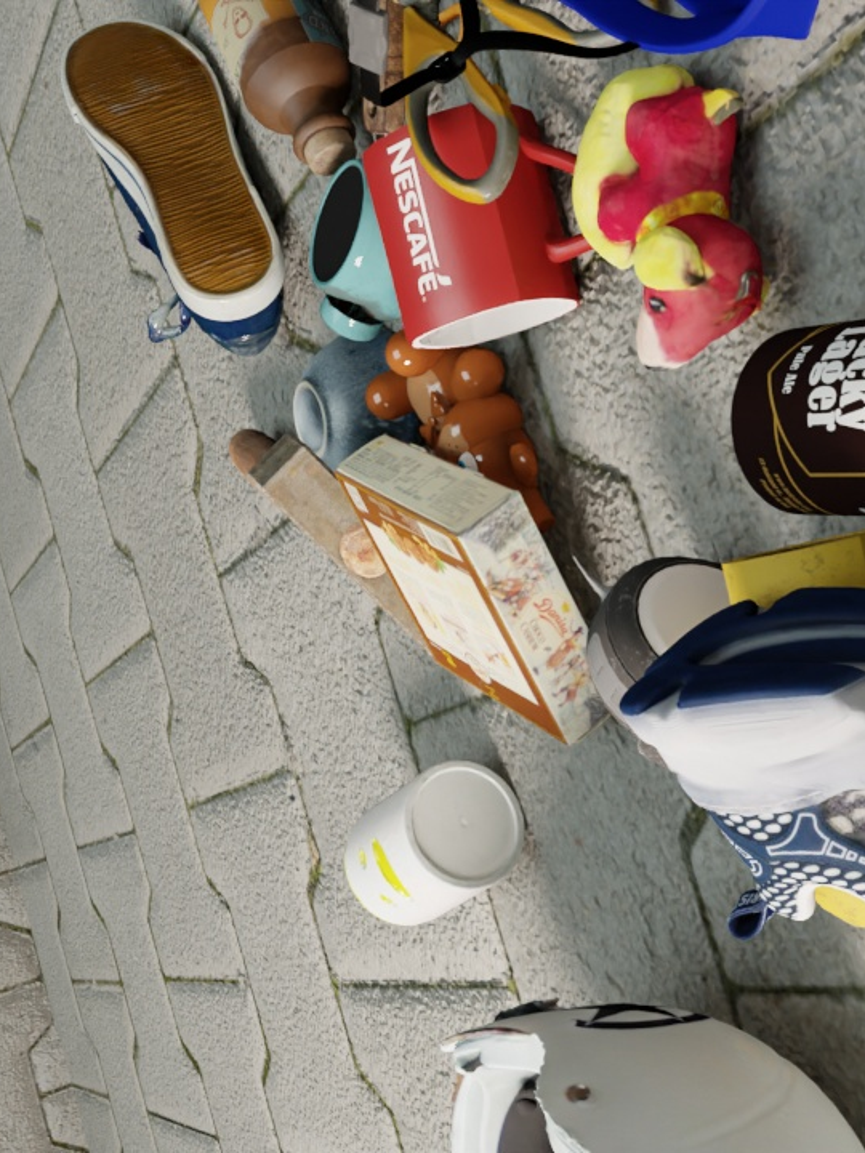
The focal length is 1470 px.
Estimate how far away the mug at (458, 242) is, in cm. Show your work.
Opposite edges: (448, 108), (509, 336)
Actual size across the line of sight ≈ 11.5 cm
Size in the image = √((509 − 448)² + (336 − 108)²) = 236 px
Distance = focal length × actual size / size in the image = 1470 × 11.5 / 236 = 71.6 cm
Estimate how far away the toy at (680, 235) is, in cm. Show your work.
Opposite edges: (641, 67), (683, 365)
Actual size across the line of sight ≈ 12.6 cm
Size in the image = √((683 − 641)² + (365 − 67)²) = 301 px
Distance = focal length × actual size / size in the image = 1470 × 12.6 / 301 = 61.5 cm
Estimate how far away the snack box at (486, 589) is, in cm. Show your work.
Opposite edges: (405, 443), (565, 743)
Actual size across the line of sight ≈ 18.2 cm
Size in the image = √((565 − 405)² + (743 − 443)²) = 340 px
Distance = focal length × actual size / size in the image = 1470 × 18.2 / 340 = 78.7 cm
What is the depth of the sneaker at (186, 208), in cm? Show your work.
Opposite edges: (120, 21), (237, 354)
Actual size across the line of sight ≈ 25.8 cm
Size in the image = √((237 − 120)² + (354 − 21)²) = 353 px
Distance = focal length × actual size / size in the image = 1470 × 25.8 / 353 = 107.4 cm
